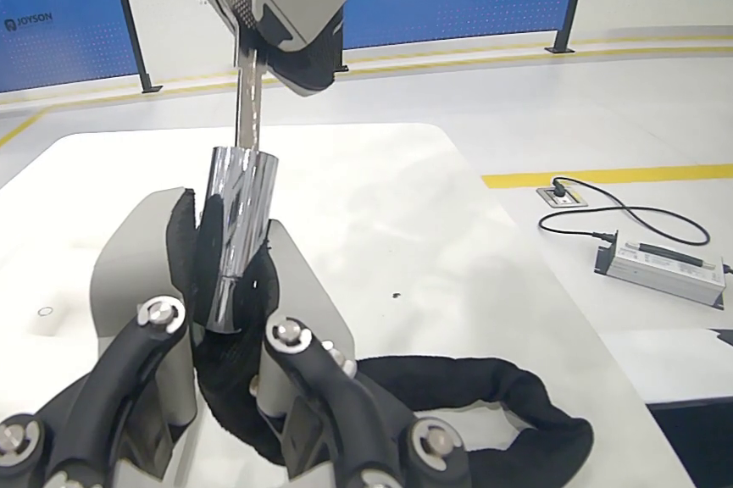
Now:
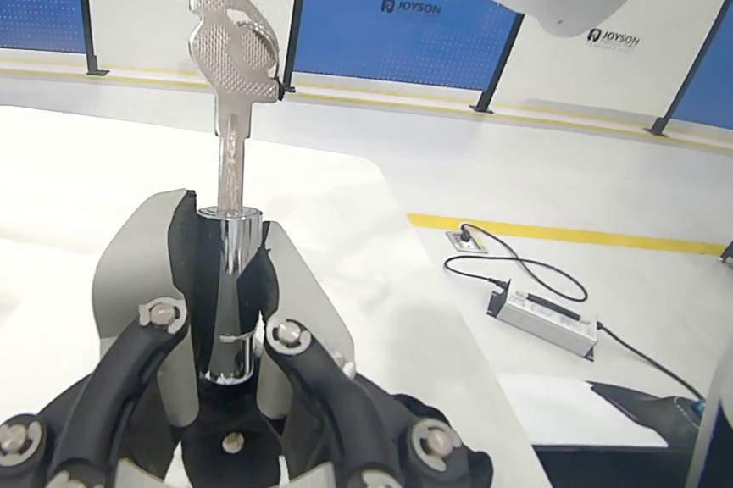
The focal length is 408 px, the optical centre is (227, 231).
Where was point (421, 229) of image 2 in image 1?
[505, 190]
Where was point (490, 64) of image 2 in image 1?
[561, 0]
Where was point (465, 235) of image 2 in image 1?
[559, 190]
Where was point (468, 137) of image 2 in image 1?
[549, 83]
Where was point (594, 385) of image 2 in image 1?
[721, 332]
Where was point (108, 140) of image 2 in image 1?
[168, 149]
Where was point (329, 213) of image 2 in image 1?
[393, 184]
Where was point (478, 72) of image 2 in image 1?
[549, 11]
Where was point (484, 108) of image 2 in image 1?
[562, 49]
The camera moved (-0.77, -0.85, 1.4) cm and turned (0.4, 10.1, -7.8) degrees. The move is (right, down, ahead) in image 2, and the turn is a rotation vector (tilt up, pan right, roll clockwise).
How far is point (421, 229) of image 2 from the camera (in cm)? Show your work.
In image 1: (505, 190)
Lens distortion: too large to triangulate
Estimated depth ≈ 157.5 cm
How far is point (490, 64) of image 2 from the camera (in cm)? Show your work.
In image 1: (561, 0)
Lens distortion: too large to triangulate
Estimated depth ≈ 275.6 cm
